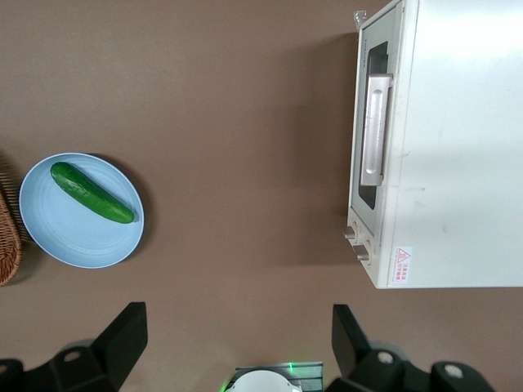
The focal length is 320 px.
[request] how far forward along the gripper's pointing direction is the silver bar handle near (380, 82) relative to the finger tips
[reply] 23.0 centimeters or so.
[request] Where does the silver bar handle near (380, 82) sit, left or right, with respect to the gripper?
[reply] Should be right.
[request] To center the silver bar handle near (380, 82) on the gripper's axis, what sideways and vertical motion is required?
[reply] It's 14.2 centimeters right and 15.8 centimeters up.
